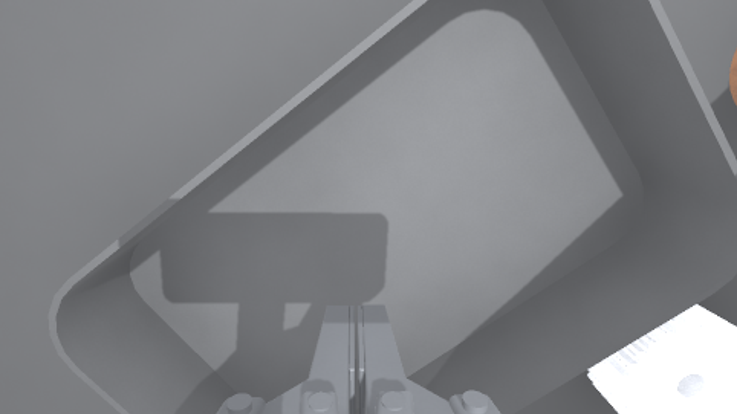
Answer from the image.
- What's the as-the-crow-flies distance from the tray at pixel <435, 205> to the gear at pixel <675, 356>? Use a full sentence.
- Going straight from the tray at pixel <435, 205> to the gear at pixel <675, 356> covers 10.5 centimetres.
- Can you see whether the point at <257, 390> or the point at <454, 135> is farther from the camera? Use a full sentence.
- Of the point at <257, 390> and the point at <454, 135>, the more distant from the viewpoint is the point at <257, 390>.
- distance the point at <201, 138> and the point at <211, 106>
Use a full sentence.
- Measured in 3D, the distance from the point at <201, 138> to the point at <211, 106> is 1.2 centimetres.
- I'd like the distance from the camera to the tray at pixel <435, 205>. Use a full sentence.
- The camera depth at the tray at pixel <435, 205> is 15.0 centimetres.
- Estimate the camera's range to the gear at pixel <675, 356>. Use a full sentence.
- The z-distance from the camera to the gear at pixel <675, 356> is 15.1 centimetres.
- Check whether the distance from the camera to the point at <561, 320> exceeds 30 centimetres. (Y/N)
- N
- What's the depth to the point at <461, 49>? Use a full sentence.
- The camera sees the point at <461, 49> at a depth of 13.7 centimetres.
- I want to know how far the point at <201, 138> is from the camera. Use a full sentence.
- In this image, the depth of the point at <201, 138> is roughly 14.1 centimetres.
